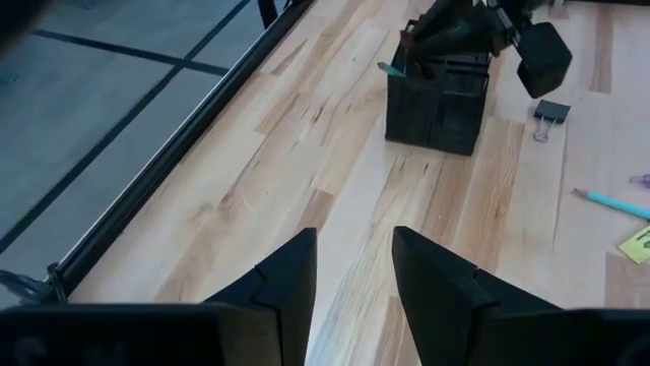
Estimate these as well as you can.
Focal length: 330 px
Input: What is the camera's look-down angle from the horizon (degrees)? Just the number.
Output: 54
